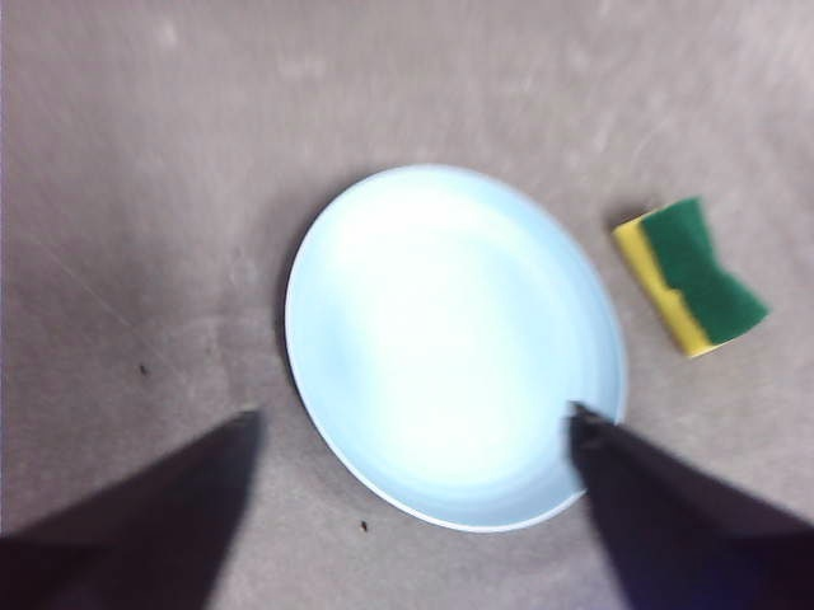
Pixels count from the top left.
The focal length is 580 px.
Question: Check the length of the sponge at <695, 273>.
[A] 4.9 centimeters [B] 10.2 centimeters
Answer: B

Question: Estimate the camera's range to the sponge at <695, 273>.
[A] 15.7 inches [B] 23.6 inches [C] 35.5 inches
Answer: A

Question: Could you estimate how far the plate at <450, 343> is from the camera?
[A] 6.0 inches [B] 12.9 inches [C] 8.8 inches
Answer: B

